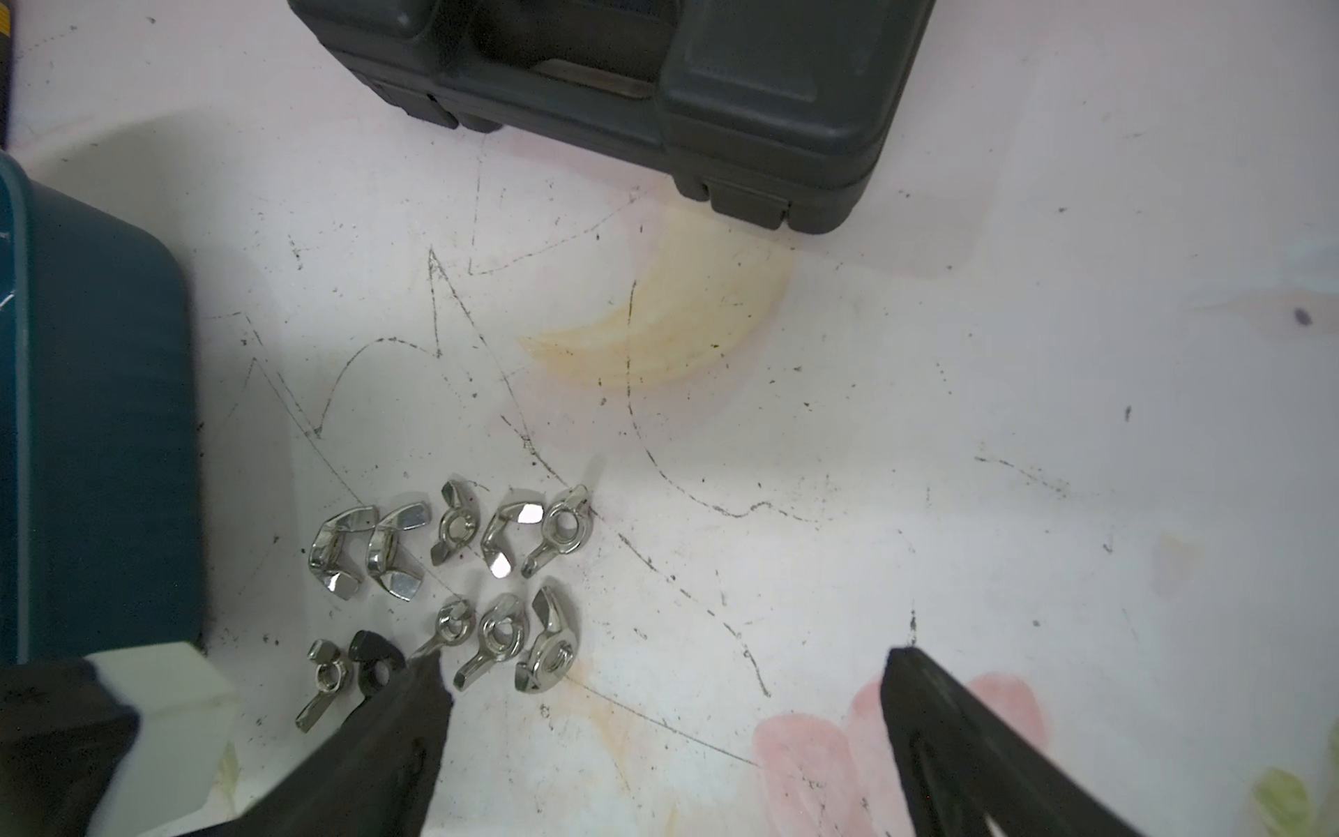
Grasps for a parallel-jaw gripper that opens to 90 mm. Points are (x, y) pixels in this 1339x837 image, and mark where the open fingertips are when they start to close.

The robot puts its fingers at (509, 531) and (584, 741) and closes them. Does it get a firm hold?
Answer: No

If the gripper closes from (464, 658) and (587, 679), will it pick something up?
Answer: Yes

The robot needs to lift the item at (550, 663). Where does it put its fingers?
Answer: [[461, 647], [591, 639]]

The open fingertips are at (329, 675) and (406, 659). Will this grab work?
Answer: No

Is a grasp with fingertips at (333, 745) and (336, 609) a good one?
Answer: Yes

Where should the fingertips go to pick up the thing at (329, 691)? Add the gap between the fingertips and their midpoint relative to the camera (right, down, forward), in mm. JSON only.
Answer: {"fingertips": [[320, 742], [343, 610]], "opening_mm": 53, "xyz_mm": [-147, 110, 209]}

